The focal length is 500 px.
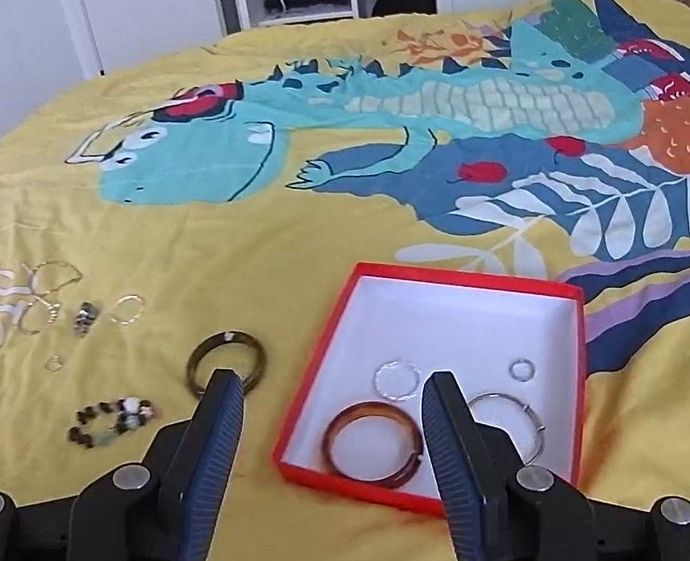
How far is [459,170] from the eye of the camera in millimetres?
585

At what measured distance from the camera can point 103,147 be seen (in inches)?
31.65

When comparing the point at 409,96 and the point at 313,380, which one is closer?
the point at 313,380

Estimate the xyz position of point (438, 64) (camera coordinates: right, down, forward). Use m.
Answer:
(0.182, -0.410, 0.875)

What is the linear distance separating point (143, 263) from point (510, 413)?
0.416 metres

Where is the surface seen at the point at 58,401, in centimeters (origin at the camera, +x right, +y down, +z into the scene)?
(-26.3, 11.5, 39.6)

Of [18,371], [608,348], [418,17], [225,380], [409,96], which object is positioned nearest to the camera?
[225,380]

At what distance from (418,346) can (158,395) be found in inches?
8.84

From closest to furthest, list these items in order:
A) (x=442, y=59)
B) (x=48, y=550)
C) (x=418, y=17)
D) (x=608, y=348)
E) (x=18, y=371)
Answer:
1. (x=48, y=550)
2. (x=608, y=348)
3. (x=18, y=371)
4. (x=442, y=59)
5. (x=418, y=17)

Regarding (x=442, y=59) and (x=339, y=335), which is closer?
(x=339, y=335)

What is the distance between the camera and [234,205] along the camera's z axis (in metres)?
0.595

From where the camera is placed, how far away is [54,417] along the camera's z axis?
0.381 m

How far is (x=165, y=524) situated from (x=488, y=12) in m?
1.293

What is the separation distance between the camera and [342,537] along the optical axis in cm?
29.2

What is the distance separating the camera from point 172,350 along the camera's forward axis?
437 mm

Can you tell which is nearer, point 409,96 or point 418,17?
point 409,96

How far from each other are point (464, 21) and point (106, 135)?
0.848 metres

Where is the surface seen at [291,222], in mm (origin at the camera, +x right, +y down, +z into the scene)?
(-60, -65, 552)

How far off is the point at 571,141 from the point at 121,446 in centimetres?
63.3

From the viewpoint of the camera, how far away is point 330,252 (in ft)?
1.652

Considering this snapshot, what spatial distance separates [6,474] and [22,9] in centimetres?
222.0

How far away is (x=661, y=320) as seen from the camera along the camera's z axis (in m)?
0.358

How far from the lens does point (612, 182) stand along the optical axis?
52.4 cm
